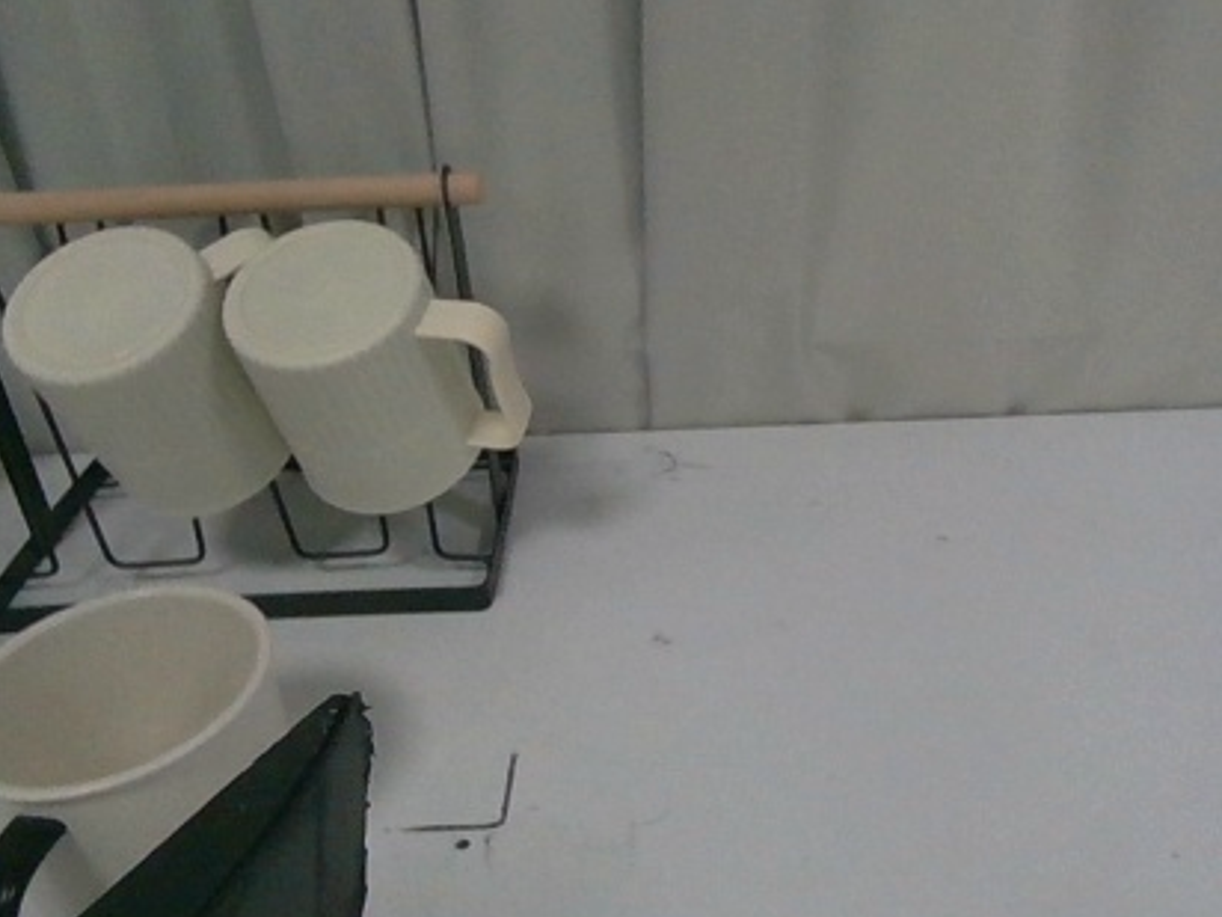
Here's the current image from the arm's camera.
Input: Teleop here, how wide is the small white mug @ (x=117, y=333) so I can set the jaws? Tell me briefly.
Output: A gripper closing on the small white mug @ (x=117, y=333) needs an opening of about 6.7 centimetres.
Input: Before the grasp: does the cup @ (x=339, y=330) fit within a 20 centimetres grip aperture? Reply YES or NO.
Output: YES
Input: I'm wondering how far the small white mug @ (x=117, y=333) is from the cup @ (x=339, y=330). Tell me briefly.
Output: Going straight from the cup @ (x=339, y=330) to the small white mug @ (x=117, y=333) covers 8.0 centimetres.
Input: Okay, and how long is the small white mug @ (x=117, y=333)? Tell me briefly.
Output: Judging from the image, the small white mug @ (x=117, y=333) is about 11.8 centimetres long.
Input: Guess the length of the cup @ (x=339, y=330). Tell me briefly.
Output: The estimate for the length of the cup @ (x=339, y=330) is 11.8 centimetres.
